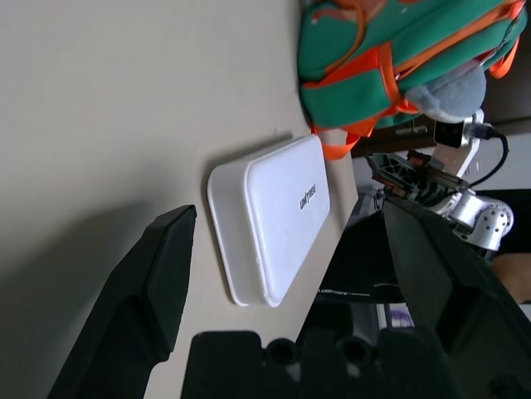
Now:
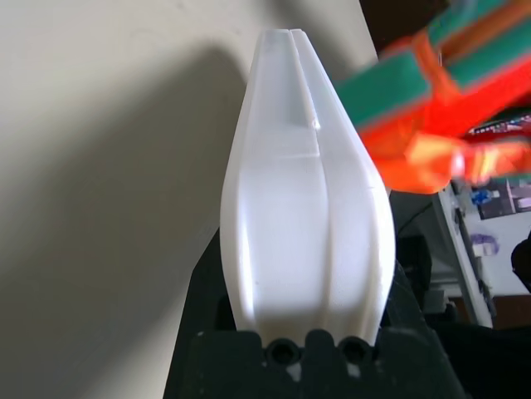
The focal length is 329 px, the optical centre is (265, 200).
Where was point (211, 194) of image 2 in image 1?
hidden
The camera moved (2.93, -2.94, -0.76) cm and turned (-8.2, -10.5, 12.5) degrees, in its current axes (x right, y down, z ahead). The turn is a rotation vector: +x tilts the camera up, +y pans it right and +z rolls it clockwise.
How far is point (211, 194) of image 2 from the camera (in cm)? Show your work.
Match in image 1: hidden, so can't triangulate
Depth ≈ 17.0 cm
